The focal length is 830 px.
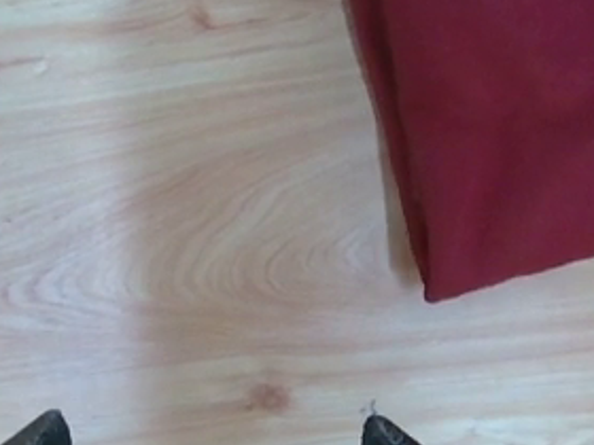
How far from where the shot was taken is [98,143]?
29.9cm

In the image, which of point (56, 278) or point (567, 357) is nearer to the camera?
point (56, 278)

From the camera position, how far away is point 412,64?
12.14 inches

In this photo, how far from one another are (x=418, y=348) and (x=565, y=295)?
0.197 feet

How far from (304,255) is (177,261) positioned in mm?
48

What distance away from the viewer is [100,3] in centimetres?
29.5

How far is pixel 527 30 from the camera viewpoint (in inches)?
12.41

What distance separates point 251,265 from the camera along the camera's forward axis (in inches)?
12.21

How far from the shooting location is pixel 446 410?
0.326 metres

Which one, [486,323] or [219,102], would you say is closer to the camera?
[219,102]

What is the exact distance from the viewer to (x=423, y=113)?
31.0 cm

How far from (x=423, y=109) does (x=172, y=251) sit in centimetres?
10.4

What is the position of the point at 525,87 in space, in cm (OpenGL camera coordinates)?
(8.2, 4.8, -31.7)

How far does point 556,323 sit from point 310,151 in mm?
117

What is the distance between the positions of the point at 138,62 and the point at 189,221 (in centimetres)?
5.9

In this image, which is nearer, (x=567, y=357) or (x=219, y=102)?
(x=219, y=102)

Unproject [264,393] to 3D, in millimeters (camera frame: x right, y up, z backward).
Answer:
(-13, -66, -316)

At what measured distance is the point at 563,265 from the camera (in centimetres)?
32.6

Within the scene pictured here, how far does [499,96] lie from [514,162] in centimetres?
2.5

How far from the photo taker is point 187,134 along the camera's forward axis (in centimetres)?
30.3

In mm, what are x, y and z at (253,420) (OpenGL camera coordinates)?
(-17, -77, -316)
